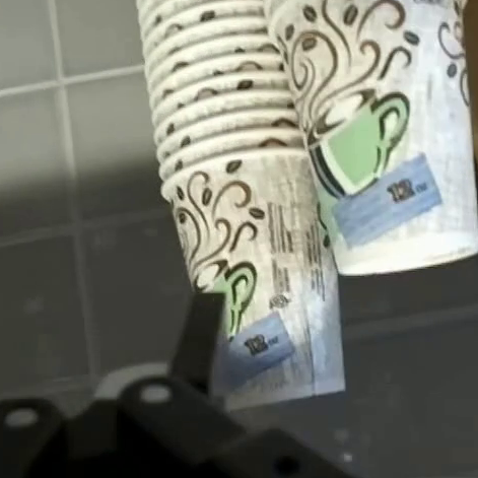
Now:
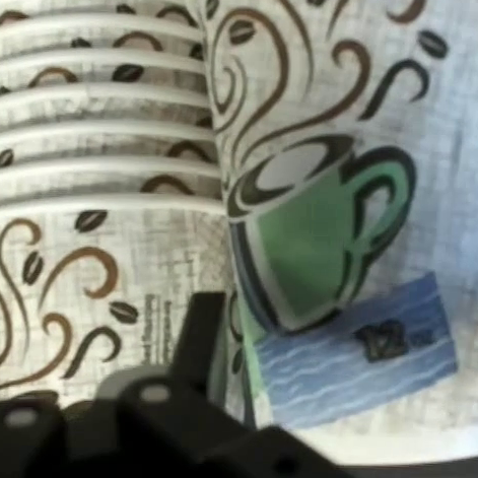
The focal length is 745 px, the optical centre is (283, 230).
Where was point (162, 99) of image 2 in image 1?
[265, 96]
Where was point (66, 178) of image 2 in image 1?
[219, 146]
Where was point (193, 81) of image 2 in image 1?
[281, 83]
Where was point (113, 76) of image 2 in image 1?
[237, 87]
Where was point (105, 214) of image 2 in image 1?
[240, 162]
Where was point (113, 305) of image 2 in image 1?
[250, 210]
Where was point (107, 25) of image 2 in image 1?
[231, 61]
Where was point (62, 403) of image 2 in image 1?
[232, 260]
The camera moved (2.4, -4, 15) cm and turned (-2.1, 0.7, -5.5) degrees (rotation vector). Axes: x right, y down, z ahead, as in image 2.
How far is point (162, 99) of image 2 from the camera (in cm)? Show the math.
Match in image 1: (265, 96)
Lens distortion: small
Corrected for the turn = (265, 96) rotated by (2.1, -0.7, 5.5) degrees = (270, 66)
Shift in x = 270 - 162 = 108 px
Pixels from centre = 270 - 283 = -13 px
Depth = (focal length · move right - pixels from centre · move ahead) / shift = (745 · 2.4 - (-13) · 15) / 108 = (1788 - (-195)) / 108 = 1983 / 108 = 18.4 cm
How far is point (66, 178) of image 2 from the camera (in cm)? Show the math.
Match in image 1: (219, 146)
Lens distortion: small
Corrected for the turn = (219, 146) rotated by (2.1, -0.7, 5.5) degrees = (219, 112)
Shift in x = 219 - 66 = 153 px
Pixels from centre = 219 - 283 = -64 px
Depth = (focal length · move right - pixels from centre · move ahead) / shift = (745 · 2.4 - (-64) · 15) / 153 = (1788 - (-960)) / 153 = 2748 / 153 = 18.0 cm
